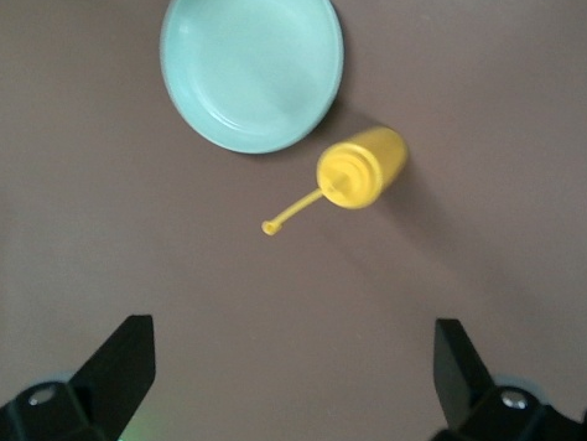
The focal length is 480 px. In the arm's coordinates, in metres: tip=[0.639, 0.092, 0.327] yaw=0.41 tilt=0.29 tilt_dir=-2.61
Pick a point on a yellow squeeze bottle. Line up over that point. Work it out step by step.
Yellow squeeze bottle: at (356, 170)
Where the gripper would land: (410, 167)
Error right in the image ≈ -0.023 m
Error up in the image ≈ 0.021 m
Image right, in the arm's axes = (cos(yaw), sin(yaw)) = (cos(0.41), sin(0.41)) = (0.917, 0.399)
Image up, in the arm's axes = (-sin(yaw), cos(yaw)) = (-0.399, 0.917)
Move = error right × image right + error up × image up = -0.023 × (0.917, 0.399) + 0.021 × (-0.399, 0.917) = (-0.029, 0.010) m
Goal = tip + move = (0.639, 0.092) + (-0.029, 0.010) = (0.610, 0.102) m
Length of the move = √((-0.029)² + 0.010²) = 0.031 m
Lined up to begin with (within 0.02 m)? 0.031 ≥ 0.02, so no
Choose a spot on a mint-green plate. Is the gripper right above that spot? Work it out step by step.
Mint-green plate: at (250, 31)
Where the gripper would land: (410, 167)
Error right in the image ≈ -0.166 m
Error up in the image ≈ 0.135 m
Image right, in the arm's axes = (cos(yaw), sin(yaw)) = (cos(0.41), sin(0.41)) = (0.917, 0.399)
Image up, in the arm's axes = (-sin(yaw), cos(yaw)) = (-0.399, 0.917)
Move = error right × image right + error up × image up = -0.166 × (0.917, 0.399) + 0.135 × (-0.399, 0.917) = (-0.206, 0.058) m
Goal = tip + move = (0.639, 0.092) + (-0.206, 0.058) = (0.433, 0.150) m
Length of the move = √((-0.206)² + 0.058²) = 0.214 m
Lined up (within 0.02 m)? 0.214 ≥ 0.02, so no
